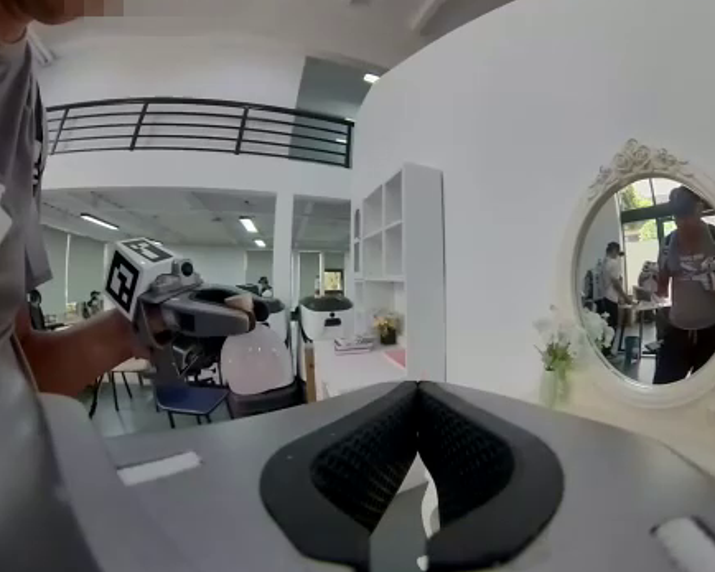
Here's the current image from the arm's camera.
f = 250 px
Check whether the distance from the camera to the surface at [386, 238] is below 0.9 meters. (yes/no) No
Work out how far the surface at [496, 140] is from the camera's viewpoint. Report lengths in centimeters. 89.6 centimeters
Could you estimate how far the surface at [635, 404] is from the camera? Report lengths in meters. 0.391 meters
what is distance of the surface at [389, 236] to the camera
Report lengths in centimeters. 154.4 centimeters
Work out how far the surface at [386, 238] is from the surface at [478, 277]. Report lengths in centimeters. 67.5 centimeters
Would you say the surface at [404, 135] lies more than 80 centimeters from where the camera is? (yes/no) Yes
